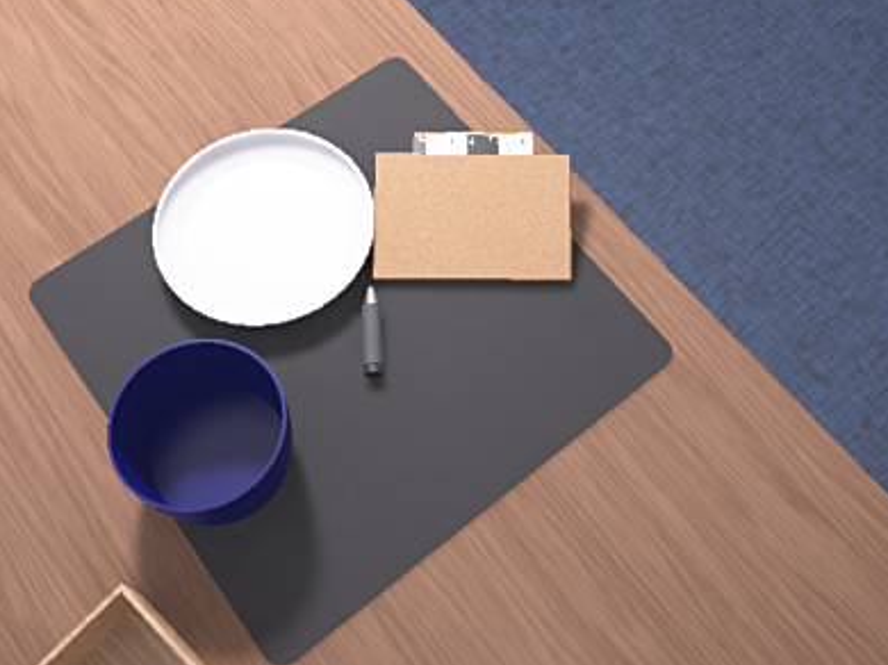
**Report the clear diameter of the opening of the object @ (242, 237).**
19 centimetres

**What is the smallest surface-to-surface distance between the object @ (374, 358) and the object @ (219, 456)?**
7 centimetres

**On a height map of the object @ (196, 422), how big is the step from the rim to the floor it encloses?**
9 centimetres

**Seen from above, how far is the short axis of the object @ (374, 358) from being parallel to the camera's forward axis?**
86 deg

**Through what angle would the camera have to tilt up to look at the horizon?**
68 deg

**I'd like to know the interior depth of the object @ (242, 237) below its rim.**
2 centimetres

